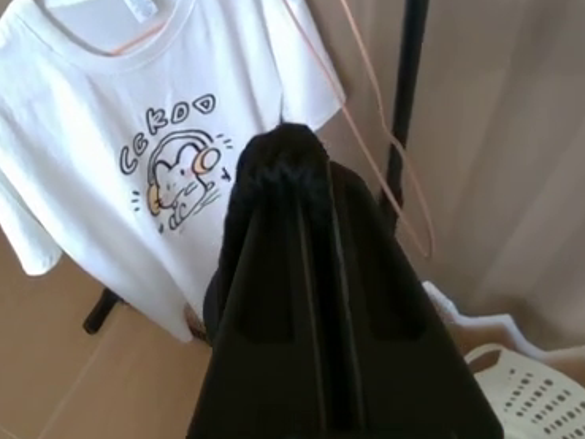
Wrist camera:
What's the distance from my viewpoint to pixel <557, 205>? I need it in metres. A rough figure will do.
0.91 metres
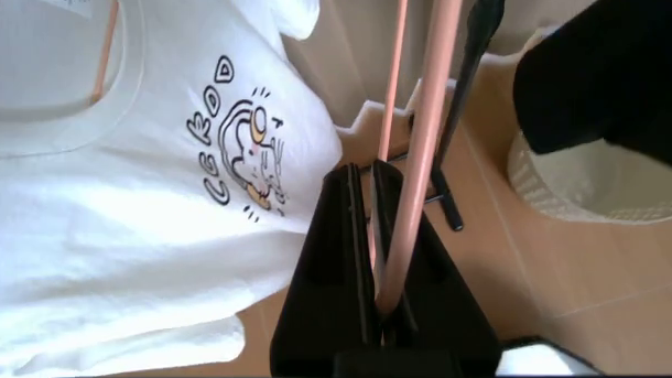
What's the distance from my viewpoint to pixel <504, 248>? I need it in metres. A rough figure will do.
1.06 metres
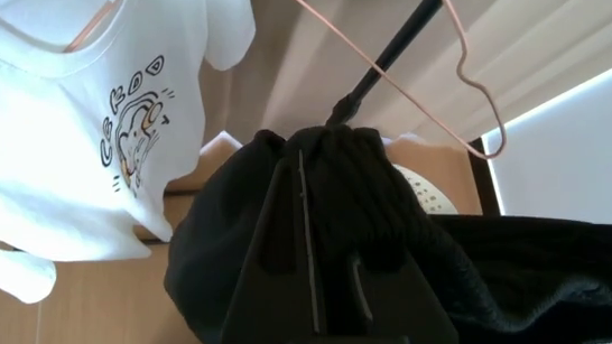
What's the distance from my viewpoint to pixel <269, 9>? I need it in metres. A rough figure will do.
0.71 metres
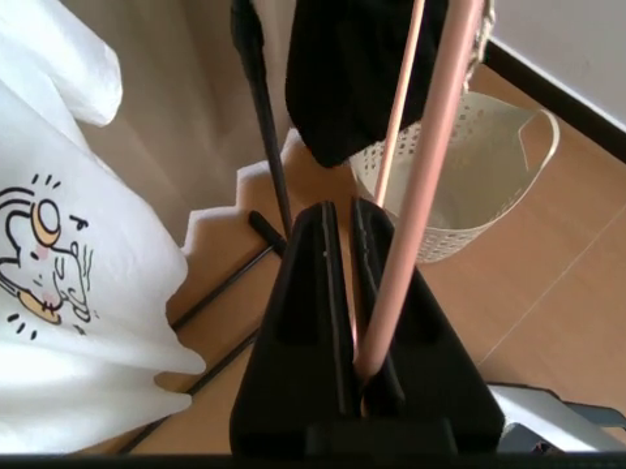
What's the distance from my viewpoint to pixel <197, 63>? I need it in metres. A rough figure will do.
0.80 metres
